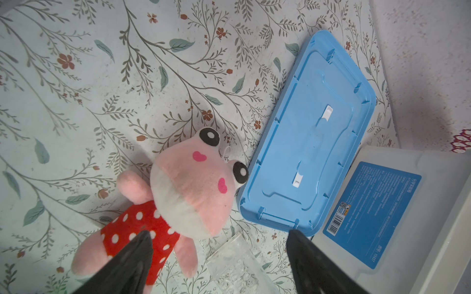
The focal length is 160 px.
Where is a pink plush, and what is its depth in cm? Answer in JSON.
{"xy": [180, 208], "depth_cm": 16.9}
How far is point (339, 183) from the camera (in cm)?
37.4
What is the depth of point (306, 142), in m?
0.32
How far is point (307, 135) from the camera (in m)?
0.32
